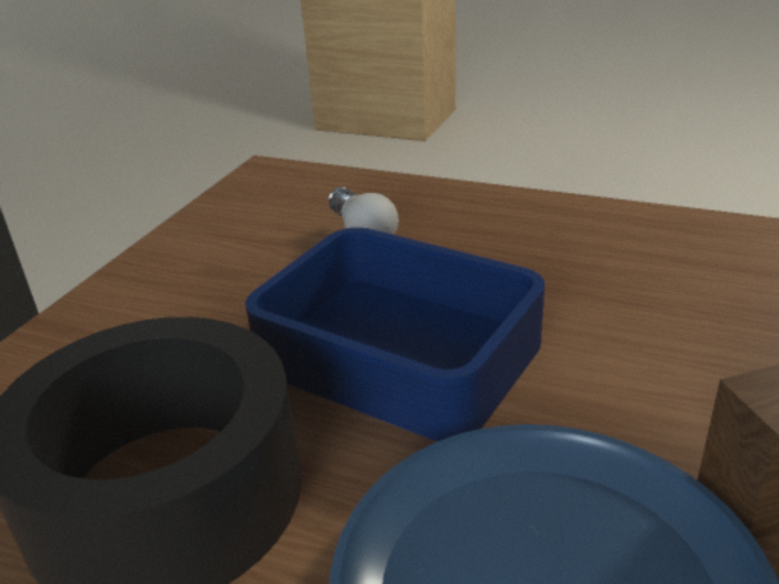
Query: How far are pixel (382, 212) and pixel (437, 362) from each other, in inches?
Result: about 4.6 inches
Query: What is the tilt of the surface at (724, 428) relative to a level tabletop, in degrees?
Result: about 90°
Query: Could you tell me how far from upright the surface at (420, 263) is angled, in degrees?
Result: about 0°
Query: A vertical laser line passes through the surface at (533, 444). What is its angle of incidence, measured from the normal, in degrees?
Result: about 38°
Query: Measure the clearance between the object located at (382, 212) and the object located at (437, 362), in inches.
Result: about 1.1 inches
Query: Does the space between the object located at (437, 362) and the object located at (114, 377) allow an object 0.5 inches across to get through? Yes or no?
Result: yes
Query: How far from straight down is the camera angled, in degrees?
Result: about 57°
